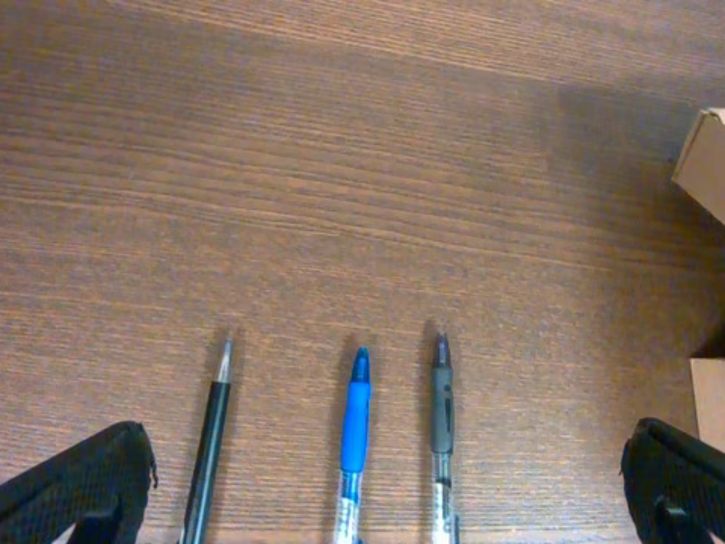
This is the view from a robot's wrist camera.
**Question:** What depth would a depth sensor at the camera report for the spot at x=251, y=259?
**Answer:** around 9.8 inches

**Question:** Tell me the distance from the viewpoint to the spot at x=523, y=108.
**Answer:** around 10.6 inches

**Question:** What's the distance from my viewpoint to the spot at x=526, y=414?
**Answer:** around 9.7 inches

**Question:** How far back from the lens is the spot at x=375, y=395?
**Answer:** around 9.6 inches

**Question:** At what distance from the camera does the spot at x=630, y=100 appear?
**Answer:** around 10.8 inches

